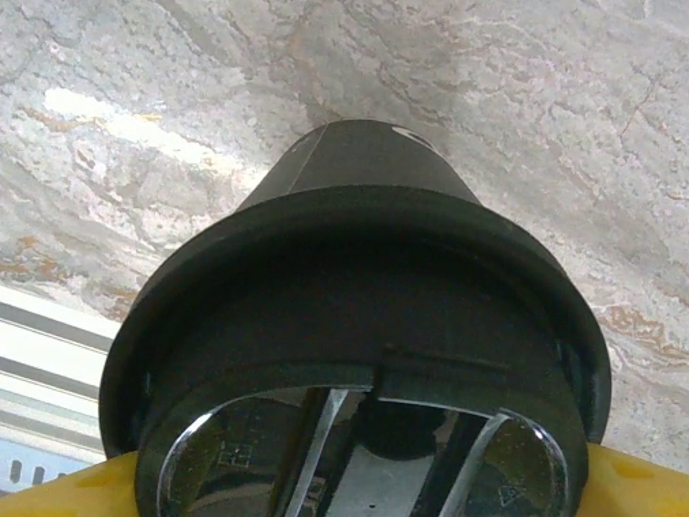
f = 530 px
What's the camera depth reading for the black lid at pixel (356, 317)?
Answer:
6.7 cm
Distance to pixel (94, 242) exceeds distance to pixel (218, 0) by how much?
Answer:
4.0 cm
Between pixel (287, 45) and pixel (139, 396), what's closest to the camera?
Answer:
pixel (139, 396)
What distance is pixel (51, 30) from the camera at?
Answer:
16.9 cm
